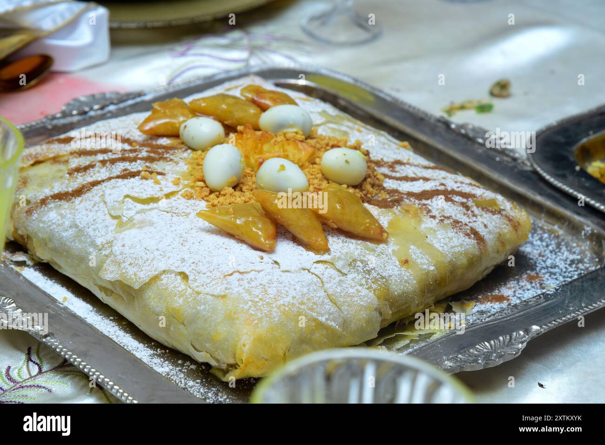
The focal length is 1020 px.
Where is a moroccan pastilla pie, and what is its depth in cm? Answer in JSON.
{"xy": [252, 232], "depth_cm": 57.3}
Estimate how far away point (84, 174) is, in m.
0.64
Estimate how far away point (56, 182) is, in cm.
63.4
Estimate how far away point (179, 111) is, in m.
0.68
